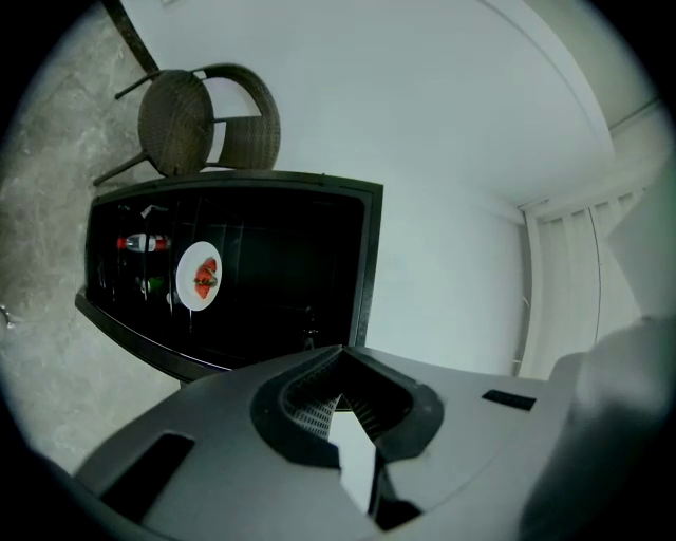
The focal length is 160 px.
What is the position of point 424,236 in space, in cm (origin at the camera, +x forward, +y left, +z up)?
(84.3, -48.6, 19.0)

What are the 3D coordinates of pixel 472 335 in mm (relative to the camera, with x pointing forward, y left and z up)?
(923, -981, -489)

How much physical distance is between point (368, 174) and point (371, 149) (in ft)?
0.506

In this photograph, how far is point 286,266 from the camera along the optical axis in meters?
0.543

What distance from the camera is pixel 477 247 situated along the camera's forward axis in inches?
35.81

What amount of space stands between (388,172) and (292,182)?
28.65 inches

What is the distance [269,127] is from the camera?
0.559m

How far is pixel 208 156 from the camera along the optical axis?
520 mm

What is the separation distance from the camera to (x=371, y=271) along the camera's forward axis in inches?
10.66

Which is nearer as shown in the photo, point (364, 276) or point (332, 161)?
point (364, 276)

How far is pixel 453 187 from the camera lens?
33.33 inches

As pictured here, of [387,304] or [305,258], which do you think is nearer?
[305,258]

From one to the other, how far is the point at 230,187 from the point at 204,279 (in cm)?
20.5

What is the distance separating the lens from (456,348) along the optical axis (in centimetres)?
90.6

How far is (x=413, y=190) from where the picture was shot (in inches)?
31.85

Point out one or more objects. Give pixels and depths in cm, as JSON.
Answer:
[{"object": "plate", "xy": [199, 278], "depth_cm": 28.4}]

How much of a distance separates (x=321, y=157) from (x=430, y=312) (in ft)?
3.436

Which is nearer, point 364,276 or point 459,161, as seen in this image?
point 364,276
